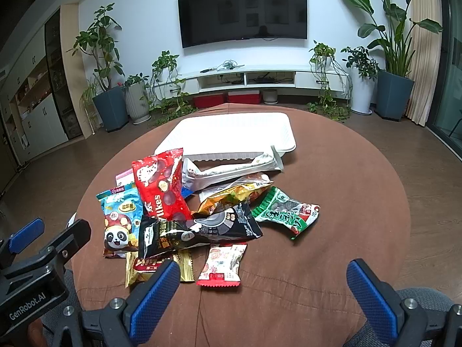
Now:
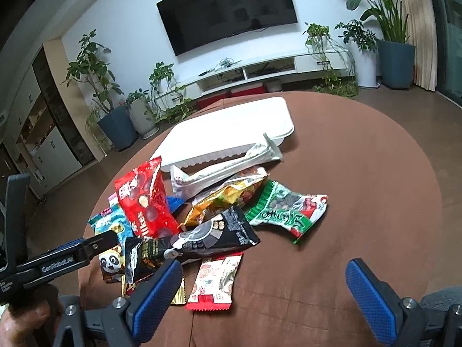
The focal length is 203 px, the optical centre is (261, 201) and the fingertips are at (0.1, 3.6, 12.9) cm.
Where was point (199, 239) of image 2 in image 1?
[214, 226]
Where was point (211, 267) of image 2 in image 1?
[221, 251]
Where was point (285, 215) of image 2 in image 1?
[287, 216]
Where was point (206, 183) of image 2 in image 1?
[216, 179]
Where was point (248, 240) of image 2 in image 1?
[252, 233]
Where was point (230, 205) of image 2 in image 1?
[239, 202]
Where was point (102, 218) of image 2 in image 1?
[113, 194]
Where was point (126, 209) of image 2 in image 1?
[143, 190]
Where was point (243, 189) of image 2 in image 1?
[252, 190]
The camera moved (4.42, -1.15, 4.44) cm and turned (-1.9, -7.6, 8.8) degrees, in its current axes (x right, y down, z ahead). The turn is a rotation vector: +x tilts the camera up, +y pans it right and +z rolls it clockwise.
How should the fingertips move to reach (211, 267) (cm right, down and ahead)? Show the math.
Same point in image 1: (221, 251)
Lens distortion: small
Without the rotation = (221, 251) rotated by (1.9, 7.6, -8.8) degrees = (256, 247)
Disparity in x = 256 - 211 = 45 px
Pixels from centre = 256 - 261 = -5 px
Depth = (focal length · move right - pixels from centre · move ahead) / disparity = (203 · 4.42 - (-5) · 4.44) / 45 = (897.26 - (-22.2)) / 45 = 919.46 / 45 = 20.4 cm
Right of the camera ≈ -5.3 cm
Down from the camera ≈ 7.0 cm
Offset = (right, down, depth) - fingertips = (-5.3, 7.0, 20.4) - (0.1, 3.6, 12.9) = (-5.4, 3.4, 7.5) cm
If I closed now, would that point be between the fingertips? no
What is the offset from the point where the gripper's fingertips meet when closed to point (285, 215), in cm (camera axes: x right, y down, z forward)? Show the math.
Same point in image 1: (287, 216)
Lens distortion: small
Without the rotation = (287, 216) rotated by (1.9, 7.6, -8.8) degrees = (316, 203)
Disparity in x = 316 - 285 = 31 px
Pixels from centre = 316 - 261 = 55 px
Depth = (focal length · move right - pixels from centre · move ahead) / disparity = (203 · 4.42 - 55 · 4.44) / 31 = (897.26 - 244.2) / 31 = 653.06 / 31 = 21.1 cm
Right of the camera = (x - centre x) · depth / focal length = (285 - 261) · 21.1 / 203 = 2.5 cm
Down from the camera = (y - centre y) · depth / focal length = (215 - 201) · 21.1 / 203 = 1.5 cm
Offset = (right, down, depth) - fingertips = (2.5, 1.5, 21.1) - (0.1, 3.6, 12.9) = (2.4, -2.1, 8.2) cm
If I closed now, would that point be between the fingertips? no
